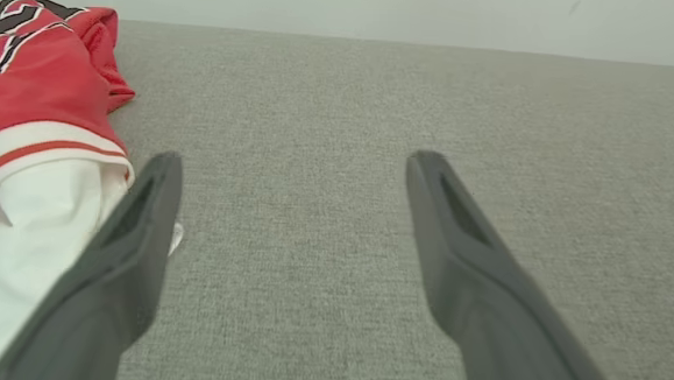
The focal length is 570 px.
**distance from the point at (376, 46) to the point at (530, 104) (inches)? Return JSON.**
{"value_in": 5.0}

**As seen in the photo, which lies farther from the camera: the point at (82, 350) or the point at (94, 195)? Return JSON.**
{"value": "point at (94, 195)"}

**Is the point at (376, 46) or the point at (513, 298) the nearer one? Return JSON.**
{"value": "point at (513, 298)"}

**What's the camera's distance to the point at (337, 255) (inches)? Return JSON.**
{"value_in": 9.2}

**Could you estimate how far the point at (249, 254) is from the camera (inches)? Return JSON.**
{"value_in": 9.0}

**Let me know the depth of the point at (530, 104). Report lengths in inches. Return JSON.**
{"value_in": 14.3}

**Distance between the point at (82, 350) and the point at (513, 298) please
Report lengths in inches. Return JSON.**
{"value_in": 2.1}

